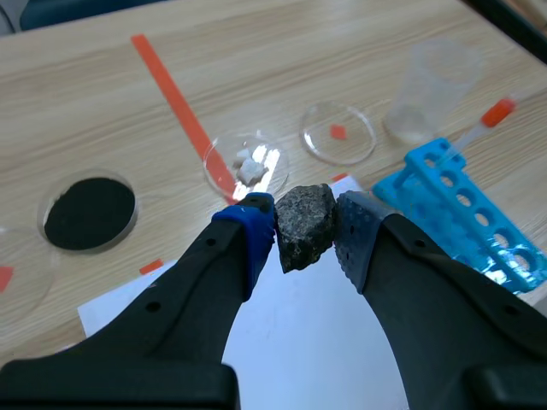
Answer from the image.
depth check: the surface at (207, 88) vs the surface at (206, 208), which is farther
surface at (207, 88)

How much distance separates the camera from the surface at (267, 33)? Report lengths in inches. Number only.
19.5

How far away from the viewer does the surface at (246, 23) sit? Report lengths in inches. Number only.
19.8

I'd like the distance from the camera to the surface at (5, 137). Report lengths in inches. Number only.
14.2

between the surface at (58, 295) and the surface at (350, 108) which is further from camera
surface at (350, 108)

What's the 3D distance the surface at (207, 88) to the surface at (246, 23)? Report lengths in inches. Number only.
6.1

